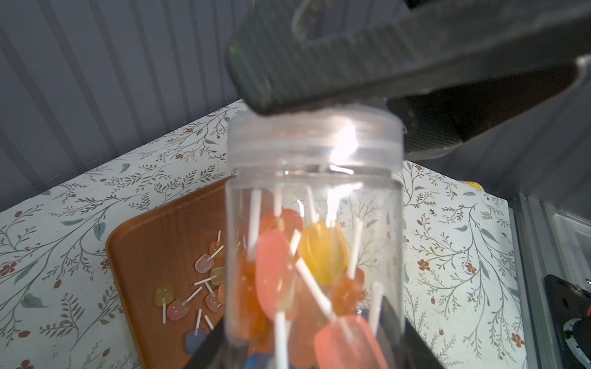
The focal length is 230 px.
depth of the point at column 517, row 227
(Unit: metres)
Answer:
Approx. 0.438 metres
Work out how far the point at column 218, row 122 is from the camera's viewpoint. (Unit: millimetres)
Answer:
Approx. 592 millimetres
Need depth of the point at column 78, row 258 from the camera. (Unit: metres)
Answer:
Approx. 0.331 metres
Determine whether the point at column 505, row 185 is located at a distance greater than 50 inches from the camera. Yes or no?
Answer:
No
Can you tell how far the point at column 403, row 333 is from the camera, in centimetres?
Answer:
Approx. 6.5 centimetres
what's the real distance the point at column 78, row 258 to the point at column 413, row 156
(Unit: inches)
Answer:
Approx. 16.6 inches
